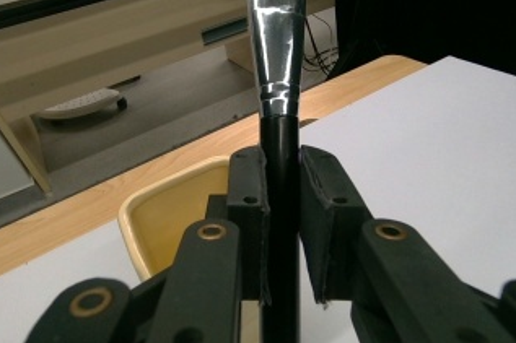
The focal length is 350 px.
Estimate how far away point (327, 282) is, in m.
0.078
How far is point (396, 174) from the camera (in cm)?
34.6
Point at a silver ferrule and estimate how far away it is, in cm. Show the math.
Position in the image: (275, 0)
Opposite edges: (252, 48), (301, 44)
Size in the image = sqrt((301 - 252)**2 + (48 - 44)**2) = 49 px
True size ~ 1.3 cm
Distance = focal length * true size / size in the image = 350 * 1.3 / 49 = 9.3 cm
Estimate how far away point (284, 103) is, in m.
0.090
